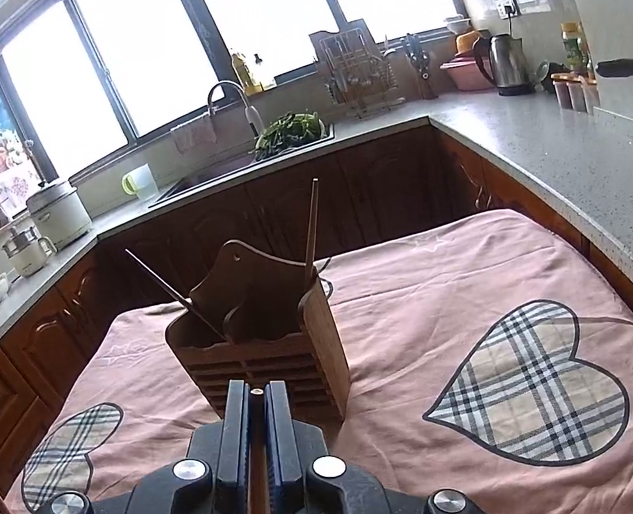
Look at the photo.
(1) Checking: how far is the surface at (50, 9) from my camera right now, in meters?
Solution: 1.67 meters.
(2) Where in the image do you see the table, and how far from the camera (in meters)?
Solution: (467, 298), 0.47 meters
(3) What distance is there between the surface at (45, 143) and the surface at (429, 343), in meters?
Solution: 2.66 meters.
